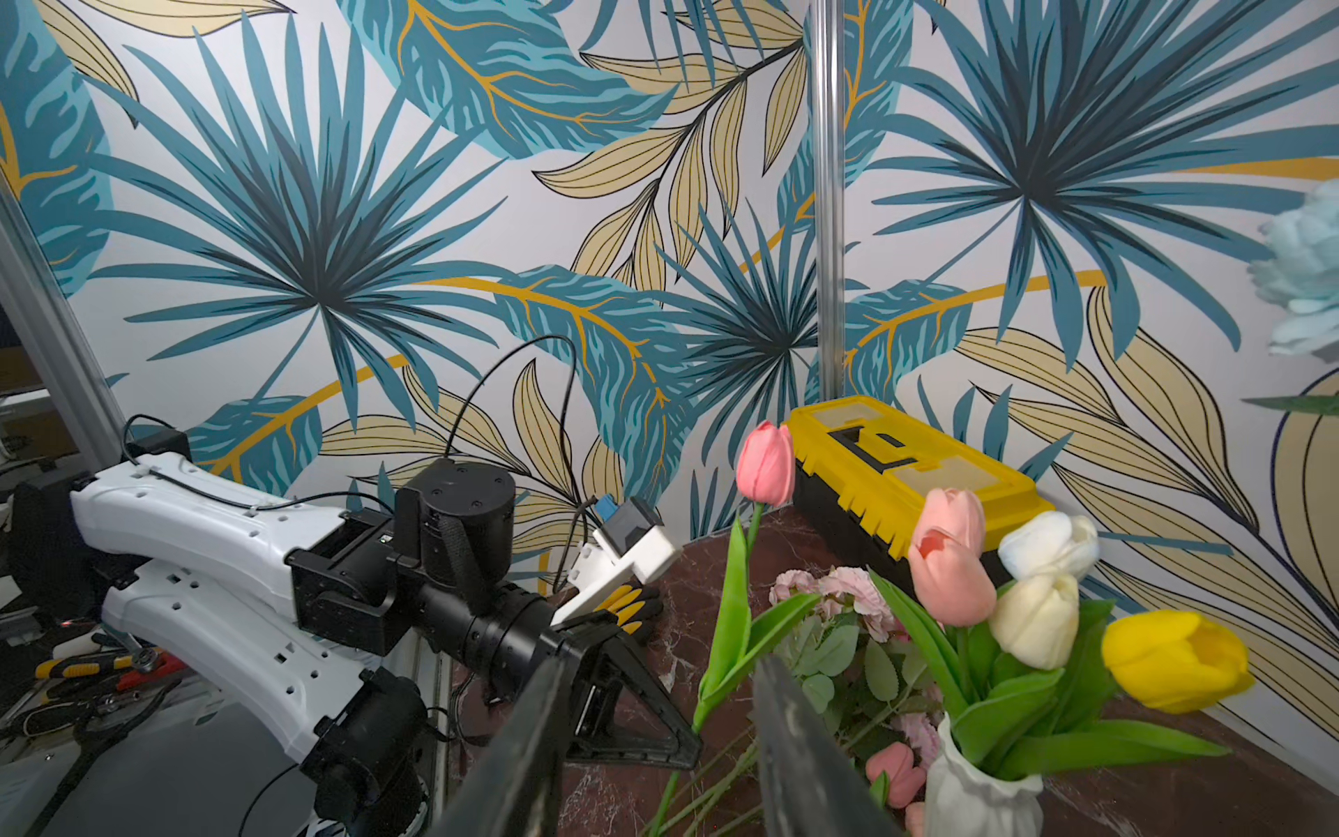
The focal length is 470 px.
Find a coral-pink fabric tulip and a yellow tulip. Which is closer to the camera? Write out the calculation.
Coral-pink fabric tulip: pixel (955, 591), depth ≈ 21.8 cm
Yellow tulip: pixel (1174, 658), depth ≈ 18.3 cm
Depths: 18.3 < 21.8
Closer to the camera: yellow tulip
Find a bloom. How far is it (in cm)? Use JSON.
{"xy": [1034, 620], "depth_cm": 21.4}
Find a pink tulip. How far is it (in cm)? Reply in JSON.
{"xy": [895, 759], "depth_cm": 40.4}
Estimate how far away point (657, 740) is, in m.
0.29
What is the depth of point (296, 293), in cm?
57.9
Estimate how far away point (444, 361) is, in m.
0.66
